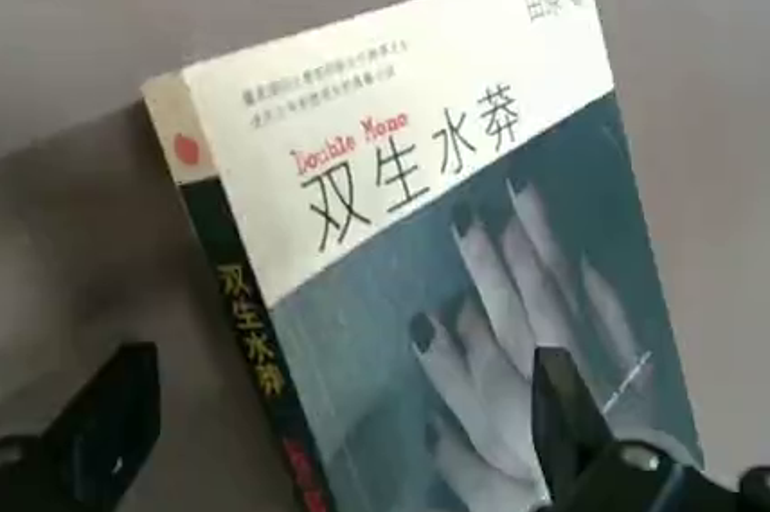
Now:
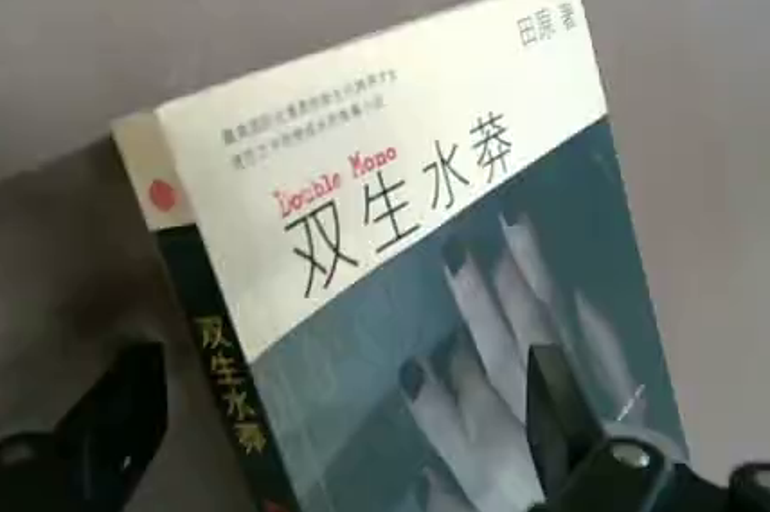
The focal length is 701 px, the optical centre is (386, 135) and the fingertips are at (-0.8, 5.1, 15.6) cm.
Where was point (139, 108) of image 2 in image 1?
[166, 70]
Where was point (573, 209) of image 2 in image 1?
[579, 179]
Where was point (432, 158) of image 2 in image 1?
[441, 126]
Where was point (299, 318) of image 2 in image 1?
[314, 269]
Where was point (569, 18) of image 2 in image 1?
out of view
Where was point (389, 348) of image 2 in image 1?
[400, 302]
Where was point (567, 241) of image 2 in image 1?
[573, 209]
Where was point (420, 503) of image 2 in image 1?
[429, 449]
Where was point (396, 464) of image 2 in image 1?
[406, 411]
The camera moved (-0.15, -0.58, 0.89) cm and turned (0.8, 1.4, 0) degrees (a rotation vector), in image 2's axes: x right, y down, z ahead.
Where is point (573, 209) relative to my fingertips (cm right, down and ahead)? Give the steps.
In image 1: (579, 179)
Lens distortion: small
With the camera's turn undone = (579, 179) rotated by (-0.8, -1.4, 0) degrees = (561, 189)
Shift in y = 189 − 209 = -20 px
Pixels from centre = 189 − 135 = 54 px
Depth = (focal length × move down − pixels from centre × move ahead) / shift = (701 × (-0.58) − 54 × 0.89) / (-20) = (-406.58 − 48.06) / (-20) = -454.64 / (-20) = 22.7 cm
Right of the camera = (x − centre x) × depth / focal length = (573 − 386) × 22.7 / 701 = 6.1 cm
Down from the camera = (y − centre y) × depth / focal length = (209 − 135) × 22.7 / 701 = 2.4 cm
From the fingertips = (right, down, depth) − fingertips = (6.1, 2.4, 22.7) − (-0.8, 5.1, 15.6) = (6.9, -2.7, 7.1) cm
Between the fingers? no
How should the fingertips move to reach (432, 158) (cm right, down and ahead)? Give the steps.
In image 1: (441, 126)
Lens distortion: small
With the camera's turn undone = (441, 126) rotated by (-0.8, -1.4, 0) degrees = (424, 136)
Shift in y = 136 − 158 = -22 px
Pixels from centre = 136 − 135 = 1 px
Depth = (focal length × move down − pixels from centre × move ahead) / shift = (701 × (-0.58) − 1 × 0.89) / (-22) = (-406.58 − 0.89) / (-22) = -407.47 / (-22) = 18.5 cm
Right of the camera = (x − centre x) × depth / focal length = (432 − 386) × 18.5 / 701 = 1.2 cm
Down from the camera = (y − centre y) × depth / focal length = (158 − 135) × 18.5 / 701 = 0.6 cm
From the fingertips = (right, down, depth) − fingertips = (1.2, 0.6, 18.5) − (-0.8, 5.1, 15.6) = (2.0, -4.5, 2.9) cm
Between the fingers? no
